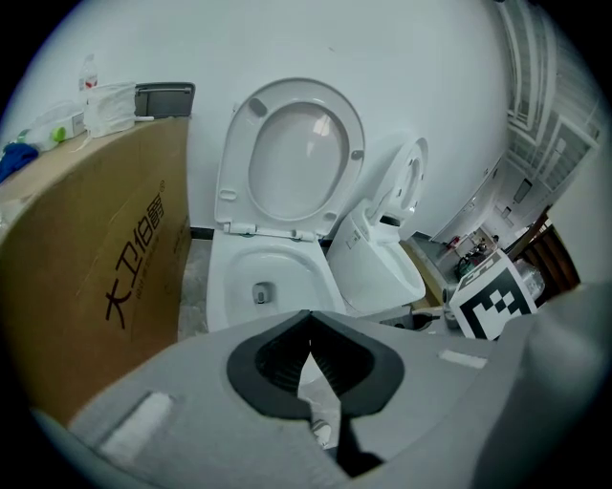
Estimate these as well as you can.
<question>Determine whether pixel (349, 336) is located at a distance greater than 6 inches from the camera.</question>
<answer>no</answer>
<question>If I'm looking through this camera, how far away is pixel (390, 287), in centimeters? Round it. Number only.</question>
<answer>64</answer>
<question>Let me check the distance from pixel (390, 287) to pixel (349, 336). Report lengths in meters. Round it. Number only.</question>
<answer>0.72</answer>
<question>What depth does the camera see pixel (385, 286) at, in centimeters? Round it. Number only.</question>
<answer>66</answer>
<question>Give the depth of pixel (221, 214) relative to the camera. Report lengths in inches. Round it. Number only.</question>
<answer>13</answer>
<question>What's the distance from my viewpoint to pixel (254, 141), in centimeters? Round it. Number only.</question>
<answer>25</answer>
